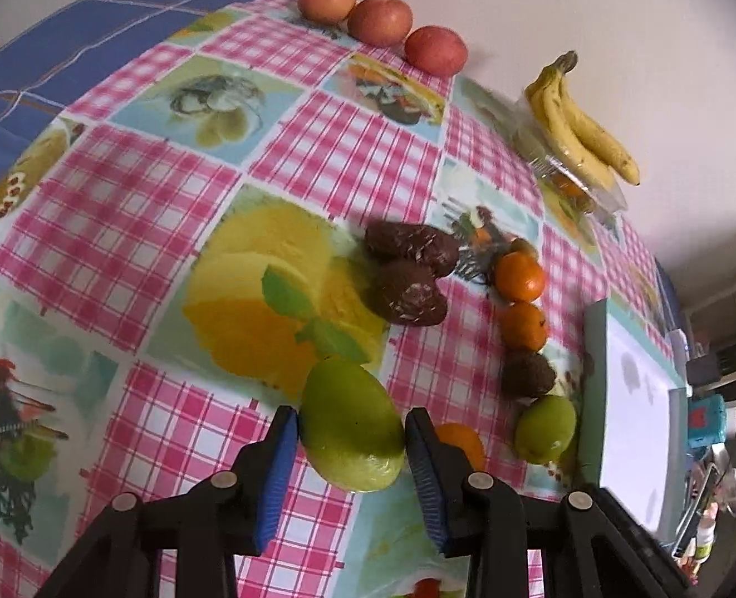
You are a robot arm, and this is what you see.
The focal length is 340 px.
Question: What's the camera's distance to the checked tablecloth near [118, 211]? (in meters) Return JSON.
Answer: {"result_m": 0.152}

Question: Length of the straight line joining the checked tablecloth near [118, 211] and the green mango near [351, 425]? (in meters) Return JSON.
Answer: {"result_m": 0.170}

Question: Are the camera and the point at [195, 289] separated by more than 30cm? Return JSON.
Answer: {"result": false}

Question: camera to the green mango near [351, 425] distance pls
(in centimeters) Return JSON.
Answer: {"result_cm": 10.6}

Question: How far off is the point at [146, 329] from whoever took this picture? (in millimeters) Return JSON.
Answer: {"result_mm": 138}

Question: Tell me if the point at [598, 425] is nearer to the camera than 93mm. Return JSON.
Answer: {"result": false}

